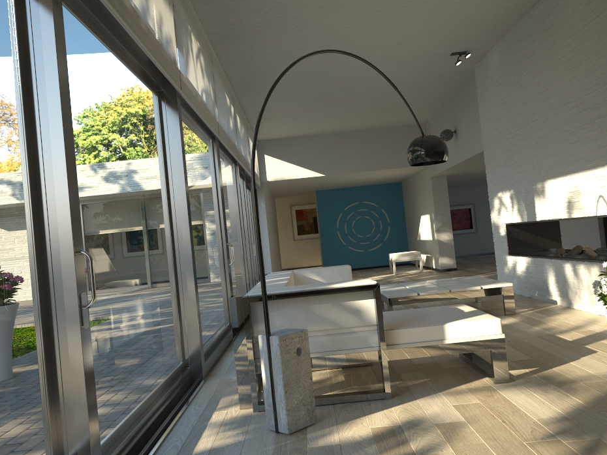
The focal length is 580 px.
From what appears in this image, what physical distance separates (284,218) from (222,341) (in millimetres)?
14017

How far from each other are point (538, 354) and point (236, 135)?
204 inches

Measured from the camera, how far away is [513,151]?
6746mm

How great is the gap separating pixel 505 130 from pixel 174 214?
4.51 m

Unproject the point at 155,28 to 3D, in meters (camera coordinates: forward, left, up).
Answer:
(3.57, 0.92, 1.23)

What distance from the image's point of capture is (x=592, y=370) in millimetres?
3389

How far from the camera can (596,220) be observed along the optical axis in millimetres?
9122

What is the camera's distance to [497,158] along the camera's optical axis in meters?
7.34

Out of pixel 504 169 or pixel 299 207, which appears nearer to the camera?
pixel 504 169

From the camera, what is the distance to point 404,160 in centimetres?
1184

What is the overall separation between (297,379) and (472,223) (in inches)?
564

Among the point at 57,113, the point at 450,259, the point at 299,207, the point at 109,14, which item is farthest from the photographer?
the point at 299,207

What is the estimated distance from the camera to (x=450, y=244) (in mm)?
11800

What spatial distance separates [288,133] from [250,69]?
439 centimetres

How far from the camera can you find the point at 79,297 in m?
2.28

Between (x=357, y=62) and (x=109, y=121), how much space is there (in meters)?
4.72

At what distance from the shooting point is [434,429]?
8.78 ft

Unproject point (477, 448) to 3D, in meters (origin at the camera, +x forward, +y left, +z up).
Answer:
(2.40, -0.72, -0.91)

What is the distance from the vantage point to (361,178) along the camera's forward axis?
43.1 feet

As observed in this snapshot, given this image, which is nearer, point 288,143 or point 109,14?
point 109,14

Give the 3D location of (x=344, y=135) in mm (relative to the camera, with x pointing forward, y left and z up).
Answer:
(11851, -837, 1895)

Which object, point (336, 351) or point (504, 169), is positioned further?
point (504, 169)

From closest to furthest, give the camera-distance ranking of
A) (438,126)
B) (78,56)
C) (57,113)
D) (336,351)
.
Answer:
(57,113)
(78,56)
(336,351)
(438,126)
